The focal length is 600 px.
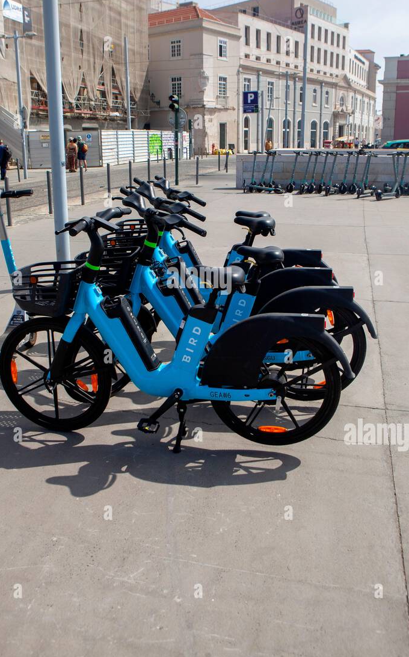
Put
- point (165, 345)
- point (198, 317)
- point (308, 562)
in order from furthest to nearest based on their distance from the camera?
point (165, 345), point (198, 317), point (308, 562)

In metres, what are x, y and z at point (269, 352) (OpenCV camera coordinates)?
(0.38, 0.14, 3.47)

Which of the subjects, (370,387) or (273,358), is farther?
(370,387)

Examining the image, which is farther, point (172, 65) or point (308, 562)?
point (172, 65)

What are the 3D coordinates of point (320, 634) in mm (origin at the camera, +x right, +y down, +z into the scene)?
(402, 1057, 2116)

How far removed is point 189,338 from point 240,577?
120cm

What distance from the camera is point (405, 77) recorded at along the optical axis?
108ft

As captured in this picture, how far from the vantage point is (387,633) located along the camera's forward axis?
213 centimetres

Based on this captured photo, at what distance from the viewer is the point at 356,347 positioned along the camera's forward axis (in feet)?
12.8

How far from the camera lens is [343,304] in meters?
3.30

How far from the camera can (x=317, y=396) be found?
3.55m

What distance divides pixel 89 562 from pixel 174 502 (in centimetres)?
52

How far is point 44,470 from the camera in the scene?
310 centimetres

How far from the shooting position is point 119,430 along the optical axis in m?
3.52

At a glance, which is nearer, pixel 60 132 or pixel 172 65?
pixel 60 132

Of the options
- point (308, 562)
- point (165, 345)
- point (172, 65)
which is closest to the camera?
point (308, 562)

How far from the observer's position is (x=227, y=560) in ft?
8.11

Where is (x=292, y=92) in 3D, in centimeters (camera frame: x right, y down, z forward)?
(961, -2587, 6494)

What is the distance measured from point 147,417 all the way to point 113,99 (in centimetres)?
4594

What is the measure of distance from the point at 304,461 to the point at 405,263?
5.07 meters

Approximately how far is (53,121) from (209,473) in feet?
12.0

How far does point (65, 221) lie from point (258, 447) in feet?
10.5

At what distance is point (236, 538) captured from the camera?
260 cm
